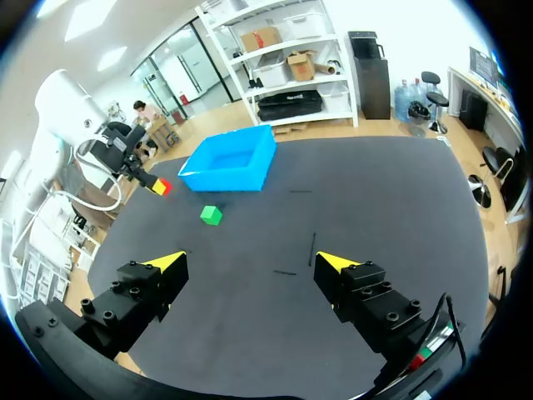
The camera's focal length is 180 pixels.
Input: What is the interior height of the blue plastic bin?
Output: roughly 7.0 cm
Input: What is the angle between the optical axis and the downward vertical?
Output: roughly 43°
